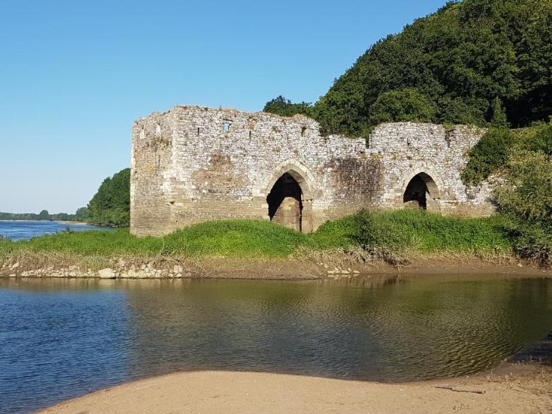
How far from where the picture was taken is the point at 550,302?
1647 centimetres

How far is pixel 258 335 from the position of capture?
477 inches

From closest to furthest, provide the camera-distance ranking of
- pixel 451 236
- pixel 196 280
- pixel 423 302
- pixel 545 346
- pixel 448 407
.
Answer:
1. pixel 448 407
2. pixel 545 346
3. pixel 423 302
4. pixel 196 280
5. pixel 451 236

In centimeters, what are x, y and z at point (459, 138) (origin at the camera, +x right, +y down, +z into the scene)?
(830, -308, 2846)

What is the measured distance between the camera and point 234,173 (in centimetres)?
2378

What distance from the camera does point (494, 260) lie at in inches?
959

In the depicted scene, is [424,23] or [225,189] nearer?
[225,189]

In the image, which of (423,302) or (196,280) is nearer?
(423,302)

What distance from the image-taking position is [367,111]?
36384 mm

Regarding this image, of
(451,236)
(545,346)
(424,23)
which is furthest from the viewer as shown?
(424,23)

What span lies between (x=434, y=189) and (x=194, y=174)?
11.5 metres

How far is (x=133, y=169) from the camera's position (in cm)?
2559

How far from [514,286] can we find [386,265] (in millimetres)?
5021

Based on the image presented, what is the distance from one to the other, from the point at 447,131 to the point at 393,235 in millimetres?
7483

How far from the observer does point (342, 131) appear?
2692 centimetres

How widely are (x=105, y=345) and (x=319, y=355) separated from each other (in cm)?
417

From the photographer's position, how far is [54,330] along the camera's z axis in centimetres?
1222

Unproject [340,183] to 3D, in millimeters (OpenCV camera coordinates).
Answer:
(2735, -962, 25951)

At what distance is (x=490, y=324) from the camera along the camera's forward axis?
13533 mm

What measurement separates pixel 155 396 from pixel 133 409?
578mm

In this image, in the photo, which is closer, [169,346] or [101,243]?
[169,346]

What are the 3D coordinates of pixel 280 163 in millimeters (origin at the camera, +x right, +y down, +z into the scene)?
(164, -1775, 24670)

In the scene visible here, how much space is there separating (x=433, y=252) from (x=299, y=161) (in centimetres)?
654
